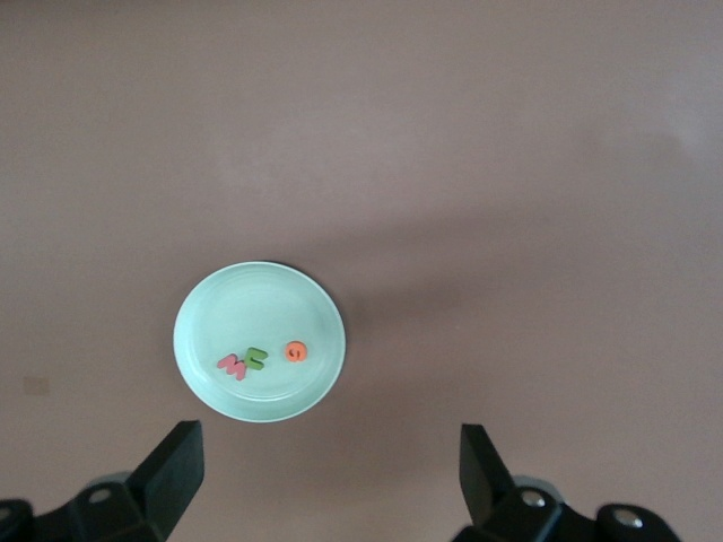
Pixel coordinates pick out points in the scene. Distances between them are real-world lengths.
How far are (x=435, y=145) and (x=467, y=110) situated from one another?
53 mm

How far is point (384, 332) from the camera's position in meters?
0.544

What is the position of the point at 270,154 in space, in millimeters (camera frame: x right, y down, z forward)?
(-107, -136, 500)

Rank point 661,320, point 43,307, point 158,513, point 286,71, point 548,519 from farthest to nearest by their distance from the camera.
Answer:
point 661,320
point 43,307
point 286,71
point 158,513
point 548,519

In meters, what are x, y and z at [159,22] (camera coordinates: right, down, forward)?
(-0.222, -0.273, 0.471)

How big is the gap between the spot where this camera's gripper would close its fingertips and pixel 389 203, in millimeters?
381

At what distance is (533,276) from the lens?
53.8cm

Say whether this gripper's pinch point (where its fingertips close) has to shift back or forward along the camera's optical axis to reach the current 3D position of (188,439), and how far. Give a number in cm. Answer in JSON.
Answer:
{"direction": "back", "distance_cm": 2.8}

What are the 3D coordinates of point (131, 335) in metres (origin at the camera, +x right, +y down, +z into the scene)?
(-0.285, 0.077, 0.531)

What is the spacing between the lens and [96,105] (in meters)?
0.483

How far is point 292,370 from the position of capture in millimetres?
542

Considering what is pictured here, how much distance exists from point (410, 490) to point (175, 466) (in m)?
0.526

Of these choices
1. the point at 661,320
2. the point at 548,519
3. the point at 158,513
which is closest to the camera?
the point at 548,519

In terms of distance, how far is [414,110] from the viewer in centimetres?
49.7

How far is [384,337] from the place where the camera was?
54.5cm

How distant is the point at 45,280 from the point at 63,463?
0.789 ft

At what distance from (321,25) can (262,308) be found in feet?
1.078

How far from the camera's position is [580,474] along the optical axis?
0.588 metres

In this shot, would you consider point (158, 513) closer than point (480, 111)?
Yes

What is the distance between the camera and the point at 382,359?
1.804 feet

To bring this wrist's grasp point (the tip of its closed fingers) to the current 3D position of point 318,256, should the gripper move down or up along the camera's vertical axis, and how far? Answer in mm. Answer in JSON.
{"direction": "up", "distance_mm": 79}

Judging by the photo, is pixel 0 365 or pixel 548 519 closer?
pixel 548 519

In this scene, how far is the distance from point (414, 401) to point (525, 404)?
5.80 inches

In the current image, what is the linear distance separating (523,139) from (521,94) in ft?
0.166

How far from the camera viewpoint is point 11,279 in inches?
20.20

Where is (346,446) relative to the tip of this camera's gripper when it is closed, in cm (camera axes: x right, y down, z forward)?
(-1.3, 16.7, 40.5)

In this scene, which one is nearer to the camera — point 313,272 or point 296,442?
point 313,272
